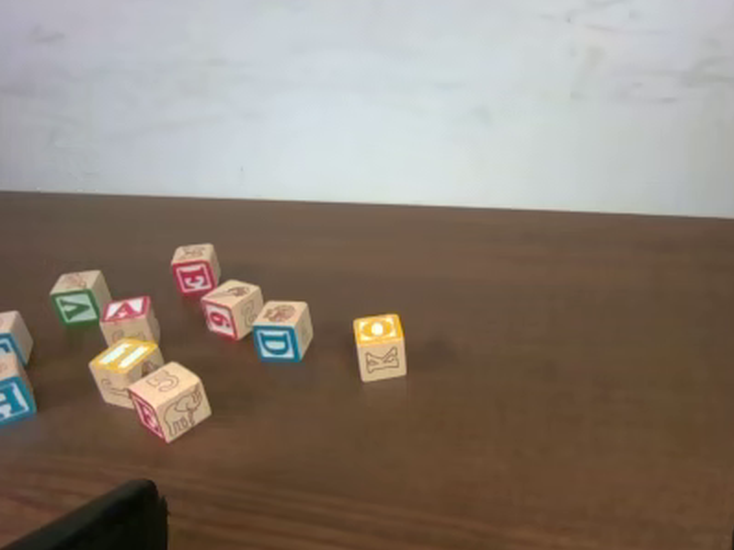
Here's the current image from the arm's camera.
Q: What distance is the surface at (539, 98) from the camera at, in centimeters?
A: 55.5
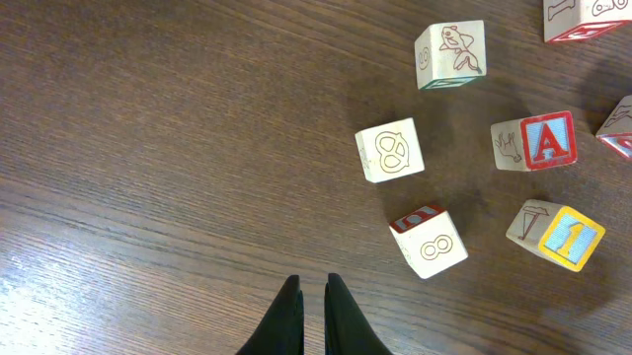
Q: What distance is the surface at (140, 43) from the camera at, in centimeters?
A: 20.4
